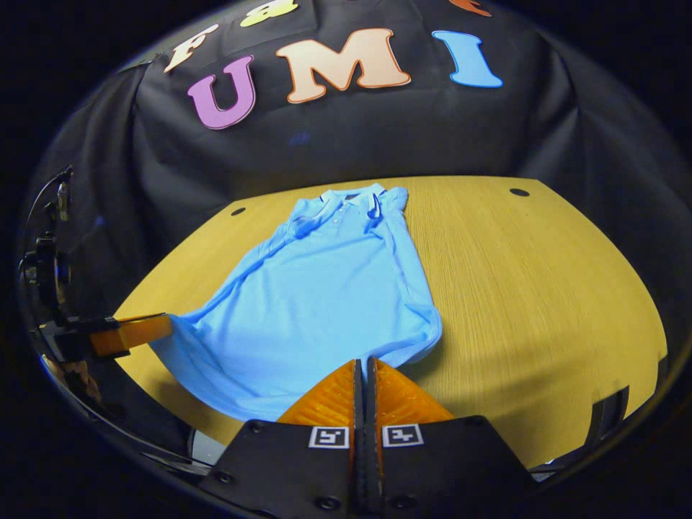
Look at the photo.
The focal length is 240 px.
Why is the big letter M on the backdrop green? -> It isn't green; it's peach-coloured.
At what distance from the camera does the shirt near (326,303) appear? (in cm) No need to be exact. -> Roughly 30 centimetres.
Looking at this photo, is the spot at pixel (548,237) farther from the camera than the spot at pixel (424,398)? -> Yes.
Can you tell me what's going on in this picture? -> A light blue polo shirt lies on a wooden table in front of a black cloth with colourful letters, while grippers with orange fingers reach in and one at the left holds the shirt's corner.
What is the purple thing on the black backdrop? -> It is a cut-out letter U.
